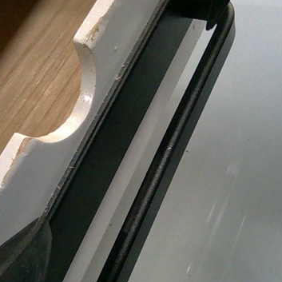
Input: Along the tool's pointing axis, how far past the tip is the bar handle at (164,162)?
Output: 3.1 centimeters
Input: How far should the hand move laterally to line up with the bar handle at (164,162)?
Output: 0.2 centimeters left
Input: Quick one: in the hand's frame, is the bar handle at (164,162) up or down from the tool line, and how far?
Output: 0.7 centimeters up
